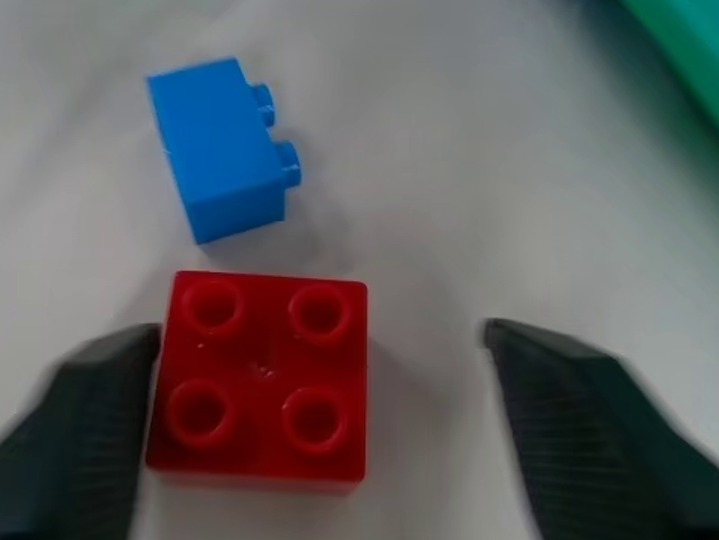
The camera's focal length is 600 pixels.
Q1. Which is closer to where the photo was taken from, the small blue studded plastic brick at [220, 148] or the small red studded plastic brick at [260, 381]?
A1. The small red studded plastic brick.

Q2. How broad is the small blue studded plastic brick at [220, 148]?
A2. 2.0 cm.

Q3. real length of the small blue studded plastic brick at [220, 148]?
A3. 3.4 cm.

